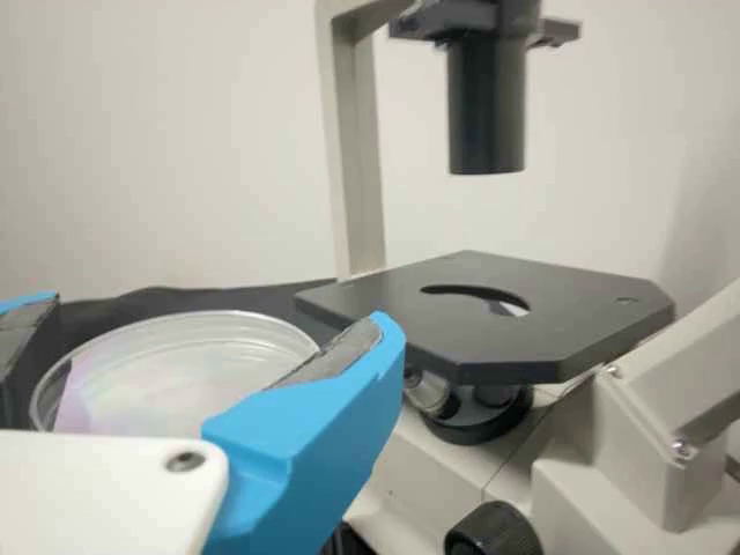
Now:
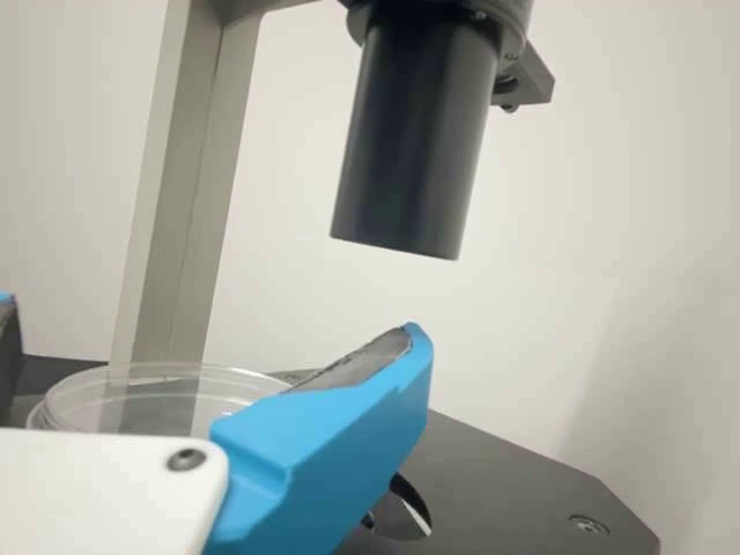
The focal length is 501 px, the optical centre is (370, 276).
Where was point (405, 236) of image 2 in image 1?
moved
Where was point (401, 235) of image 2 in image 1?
moved
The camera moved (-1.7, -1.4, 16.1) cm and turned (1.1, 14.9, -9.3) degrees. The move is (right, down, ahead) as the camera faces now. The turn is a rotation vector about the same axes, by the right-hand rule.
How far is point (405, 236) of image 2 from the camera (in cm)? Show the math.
In image 1: it moved, so can't triangulate
Depth by eye ~ 12.7 cm
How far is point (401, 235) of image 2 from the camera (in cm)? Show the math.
In image 1: it moved, so can't triangulate
Depth by eye ~ 12.7 cm
